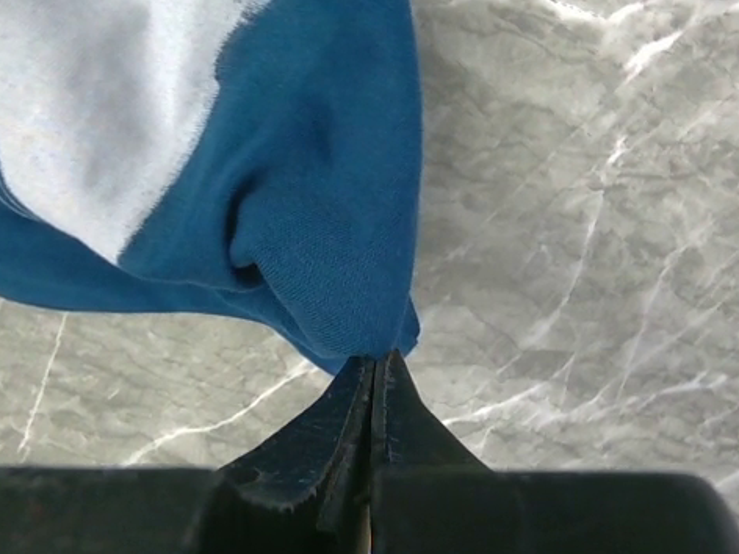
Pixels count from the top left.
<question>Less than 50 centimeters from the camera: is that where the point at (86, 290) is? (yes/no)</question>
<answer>Yes.</answer>
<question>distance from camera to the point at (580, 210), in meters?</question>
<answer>0.218 meters.</answer>
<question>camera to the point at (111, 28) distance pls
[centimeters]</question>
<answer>17.5 centimeters.</answer>
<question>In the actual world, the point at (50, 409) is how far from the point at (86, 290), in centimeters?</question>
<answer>6.3 centimeters.</answer>
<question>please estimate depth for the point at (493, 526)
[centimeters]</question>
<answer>3.2 centimeters.</answer>
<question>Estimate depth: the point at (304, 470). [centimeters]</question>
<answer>7.7 centimeters.</answer>
